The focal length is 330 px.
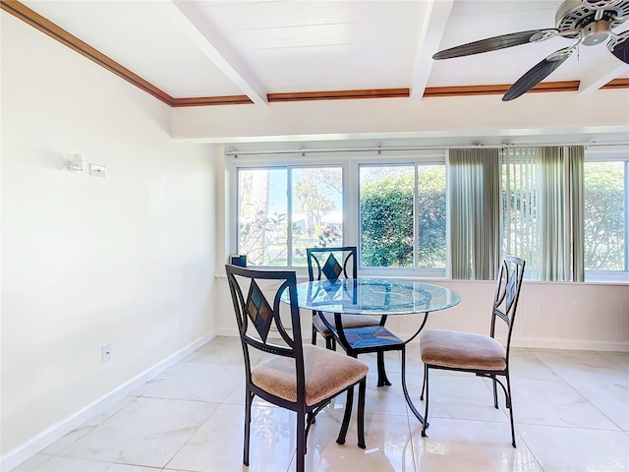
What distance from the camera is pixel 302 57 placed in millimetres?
2182

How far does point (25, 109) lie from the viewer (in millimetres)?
1697

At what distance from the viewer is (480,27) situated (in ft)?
5.97

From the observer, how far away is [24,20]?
169 cm

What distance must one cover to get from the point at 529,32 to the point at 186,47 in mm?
1881

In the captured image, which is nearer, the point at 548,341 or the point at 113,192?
the point at 113,192

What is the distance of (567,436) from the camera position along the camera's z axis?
190cm

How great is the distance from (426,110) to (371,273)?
180 centimetres

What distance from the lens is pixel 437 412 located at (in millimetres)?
2162

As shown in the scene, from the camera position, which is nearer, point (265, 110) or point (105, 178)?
point (105, 178)

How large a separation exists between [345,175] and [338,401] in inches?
93.0

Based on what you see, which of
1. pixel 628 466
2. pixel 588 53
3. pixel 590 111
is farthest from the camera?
pixel 590 111

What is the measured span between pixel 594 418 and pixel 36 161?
3.65 m

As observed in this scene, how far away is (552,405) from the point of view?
88.0 inches

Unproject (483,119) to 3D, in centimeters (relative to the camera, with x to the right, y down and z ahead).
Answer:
(136, -94, 263)

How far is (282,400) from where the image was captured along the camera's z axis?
157 centimetres

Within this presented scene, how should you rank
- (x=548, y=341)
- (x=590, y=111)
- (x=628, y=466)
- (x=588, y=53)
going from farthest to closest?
(x=548, y=341), (x=590, y=111), (x=588, y=53), (x=628, y=466)

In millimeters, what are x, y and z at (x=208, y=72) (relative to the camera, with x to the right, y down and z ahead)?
(-778, -1206, 2404)

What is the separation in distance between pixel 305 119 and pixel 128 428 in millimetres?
2558

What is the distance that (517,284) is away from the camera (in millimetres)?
1993

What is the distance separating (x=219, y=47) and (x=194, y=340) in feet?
8.69

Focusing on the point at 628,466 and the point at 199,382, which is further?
the point at 199,382

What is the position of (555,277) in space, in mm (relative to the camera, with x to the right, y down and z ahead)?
(2429, 421, 3285)
